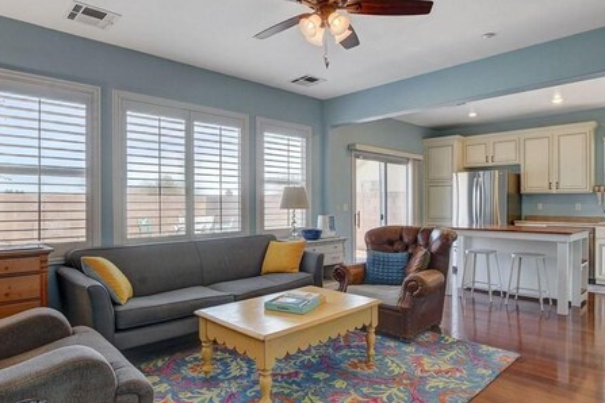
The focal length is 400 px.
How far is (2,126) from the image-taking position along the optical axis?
3175 mm

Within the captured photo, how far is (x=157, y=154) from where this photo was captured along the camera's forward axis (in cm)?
411

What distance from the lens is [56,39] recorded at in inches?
136

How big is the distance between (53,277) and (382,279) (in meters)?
3.05

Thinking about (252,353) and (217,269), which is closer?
(252,353)

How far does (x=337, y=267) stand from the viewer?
160 inches

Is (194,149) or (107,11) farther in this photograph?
(194,149)

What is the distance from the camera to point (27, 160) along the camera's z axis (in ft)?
10.7

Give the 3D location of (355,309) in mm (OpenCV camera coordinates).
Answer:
(375, 775, 2880)

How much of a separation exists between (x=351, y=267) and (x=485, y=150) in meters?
4.69

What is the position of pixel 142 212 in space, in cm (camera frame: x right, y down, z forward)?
(-162, 12, 399)

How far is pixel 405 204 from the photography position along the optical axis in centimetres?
749

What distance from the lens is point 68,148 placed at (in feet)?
11.5

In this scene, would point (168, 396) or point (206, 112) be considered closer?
point (168, 396)

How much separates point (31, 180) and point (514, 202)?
7.06m

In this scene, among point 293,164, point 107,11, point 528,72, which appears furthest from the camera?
point 293,164

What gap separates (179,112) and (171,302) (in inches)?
82.5

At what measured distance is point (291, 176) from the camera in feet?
18.0

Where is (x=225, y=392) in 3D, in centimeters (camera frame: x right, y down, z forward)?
(-51, 127, 261)

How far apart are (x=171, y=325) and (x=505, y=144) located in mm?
6505

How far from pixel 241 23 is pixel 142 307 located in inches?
95.9

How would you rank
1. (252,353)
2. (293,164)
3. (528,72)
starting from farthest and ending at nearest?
(293,164), (528,72), (252,353)

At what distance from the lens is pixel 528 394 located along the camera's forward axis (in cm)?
264
